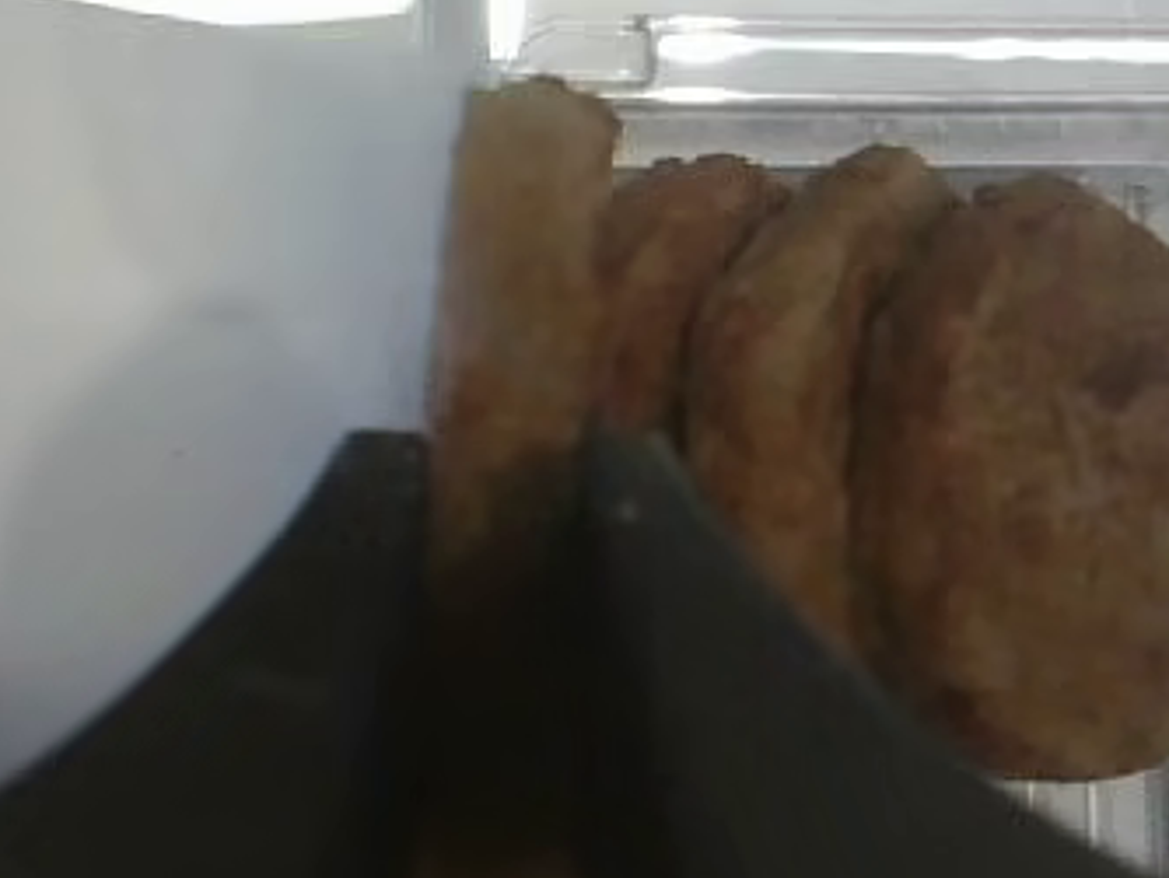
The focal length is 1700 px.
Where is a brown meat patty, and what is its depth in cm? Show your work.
Pixel: (1048, 466)
Edges: (1048, 176), (1048, 778)
Span in the image = 778 − 176 = 602 px
Real span ≈ 8.4 cm
Distance from the camera = focal length × real span / span in the image = 1700 × 8.4 / 602 = 23.7 cm
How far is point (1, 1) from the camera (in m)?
0.264
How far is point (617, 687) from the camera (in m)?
0.092
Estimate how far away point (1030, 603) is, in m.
0.223
